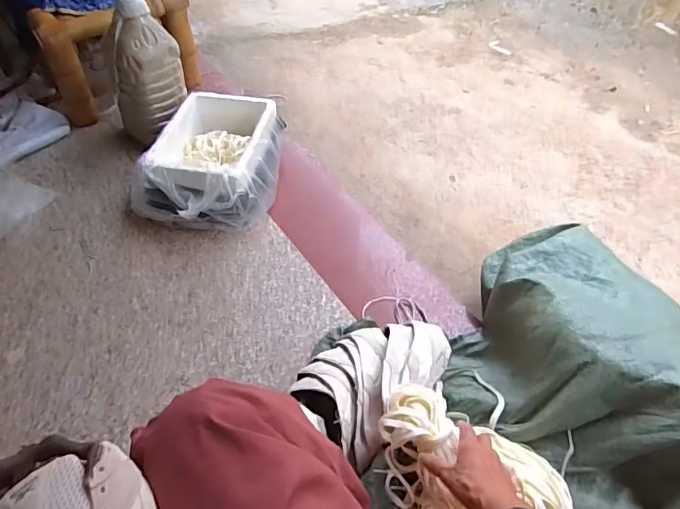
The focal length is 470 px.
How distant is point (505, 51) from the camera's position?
6.959 ft

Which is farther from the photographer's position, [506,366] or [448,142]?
[448,142]

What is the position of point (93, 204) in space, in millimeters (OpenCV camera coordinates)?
(-624, -127, 1147)

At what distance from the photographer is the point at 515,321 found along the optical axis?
847 millimetres

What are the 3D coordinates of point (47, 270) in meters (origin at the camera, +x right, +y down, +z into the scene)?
(-0.641, 0.034, 0.992)

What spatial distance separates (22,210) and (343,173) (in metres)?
0.82

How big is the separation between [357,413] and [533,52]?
2.00 meters

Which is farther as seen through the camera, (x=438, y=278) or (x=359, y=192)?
(x=359, y=192)

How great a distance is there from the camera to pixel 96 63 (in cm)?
159.1

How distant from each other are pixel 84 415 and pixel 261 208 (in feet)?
1.80

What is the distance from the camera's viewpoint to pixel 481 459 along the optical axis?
57.9 cm

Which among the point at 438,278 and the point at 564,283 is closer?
the point at 564,283

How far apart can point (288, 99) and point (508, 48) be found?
1179 mm

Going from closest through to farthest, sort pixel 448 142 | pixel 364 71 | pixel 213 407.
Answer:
pixel 213 407 → pixel 448 142 → pixel 364 71

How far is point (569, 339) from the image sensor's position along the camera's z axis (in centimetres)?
71.2

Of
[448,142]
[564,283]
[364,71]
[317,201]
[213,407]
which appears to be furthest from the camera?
[364,71]

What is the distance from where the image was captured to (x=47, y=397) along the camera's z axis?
82.8cm

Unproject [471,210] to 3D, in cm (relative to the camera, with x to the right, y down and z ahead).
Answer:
(35.4, -12.2, 130.7)

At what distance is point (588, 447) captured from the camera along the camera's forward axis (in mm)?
689

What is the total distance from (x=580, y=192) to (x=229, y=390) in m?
1.31

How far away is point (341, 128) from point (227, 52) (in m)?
0.62

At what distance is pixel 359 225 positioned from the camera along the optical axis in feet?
3.84

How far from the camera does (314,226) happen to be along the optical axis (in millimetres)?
1165
